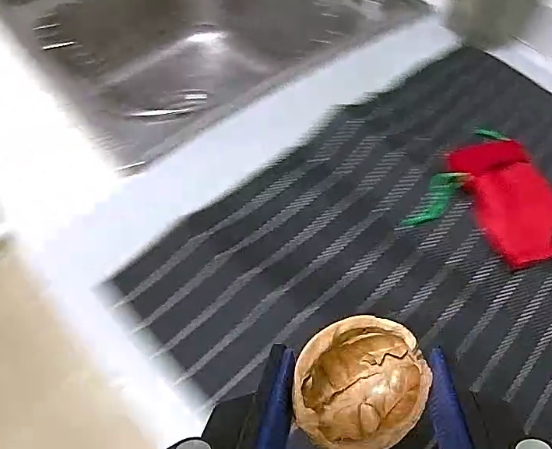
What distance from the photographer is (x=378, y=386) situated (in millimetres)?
106

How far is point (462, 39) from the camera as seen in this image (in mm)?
464

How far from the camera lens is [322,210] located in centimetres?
32.1

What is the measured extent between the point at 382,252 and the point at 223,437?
0.23m

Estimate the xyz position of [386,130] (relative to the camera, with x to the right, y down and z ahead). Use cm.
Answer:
(8.5, -7.4, 36.3)

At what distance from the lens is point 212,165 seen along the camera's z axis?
1.123ft

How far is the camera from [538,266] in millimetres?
295

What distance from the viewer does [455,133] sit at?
0.37 meters

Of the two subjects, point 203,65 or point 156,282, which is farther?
point 203,65

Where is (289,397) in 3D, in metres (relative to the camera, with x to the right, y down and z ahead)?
(0.002, 0.040, 0.106)

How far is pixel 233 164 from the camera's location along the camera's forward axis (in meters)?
0.34

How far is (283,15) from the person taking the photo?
56.1cm

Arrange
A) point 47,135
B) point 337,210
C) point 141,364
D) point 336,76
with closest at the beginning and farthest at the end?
1. point 141,364
2. point 337,210
3. point 47,135
4. point 336,76

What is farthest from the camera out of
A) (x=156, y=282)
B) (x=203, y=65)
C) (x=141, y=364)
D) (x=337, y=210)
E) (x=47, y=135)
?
(x=203, y=65)

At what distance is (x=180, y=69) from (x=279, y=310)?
47.4cm

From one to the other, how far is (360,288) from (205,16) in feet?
1.70

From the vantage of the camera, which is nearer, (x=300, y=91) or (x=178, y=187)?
(x=178, y=187)

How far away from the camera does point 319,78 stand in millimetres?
408

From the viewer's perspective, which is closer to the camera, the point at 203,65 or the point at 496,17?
the point at 496,17

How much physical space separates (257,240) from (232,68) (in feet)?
1.33

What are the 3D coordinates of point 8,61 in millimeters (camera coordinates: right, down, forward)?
(-287, -168, 426)

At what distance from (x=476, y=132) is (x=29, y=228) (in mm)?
358

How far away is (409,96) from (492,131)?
79 millimetres
